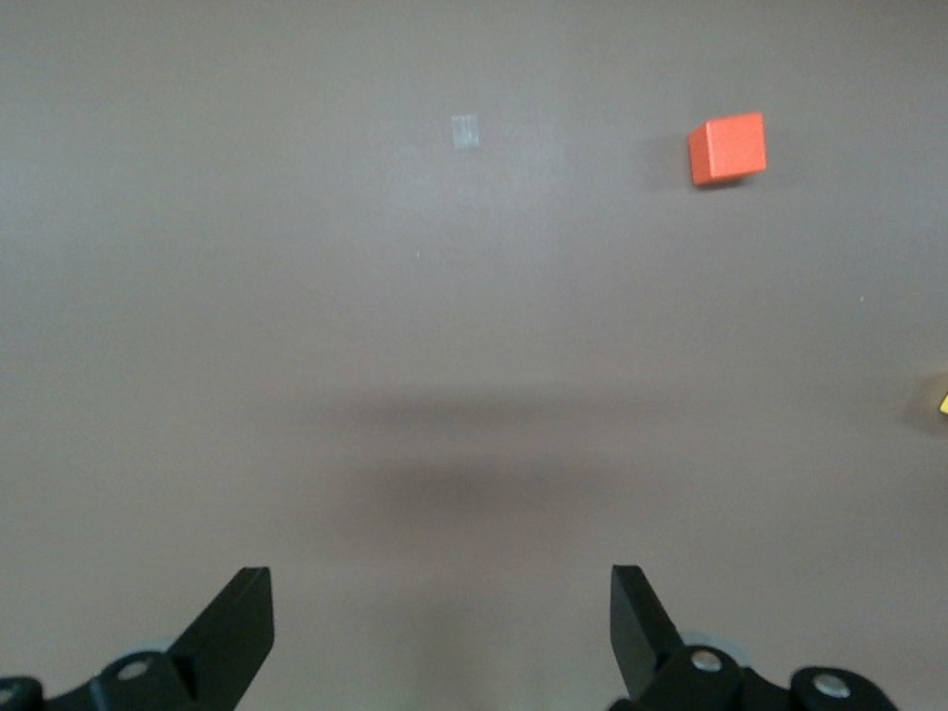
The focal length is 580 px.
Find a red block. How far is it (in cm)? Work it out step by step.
Position in the image: (729, 147)
Edges: (723, 117), (732, 180)
Size in pixels = sqrt((732 - 723)**2 + (180 - 117)**2) = 64 px
True size ~ 5.6 cm
Depth = focal length * true size / size in pixels = 580 * 5.6 / 64 = 50.8 cm
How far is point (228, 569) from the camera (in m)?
0.63
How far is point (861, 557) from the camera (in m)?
0.61
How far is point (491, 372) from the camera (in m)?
0.59
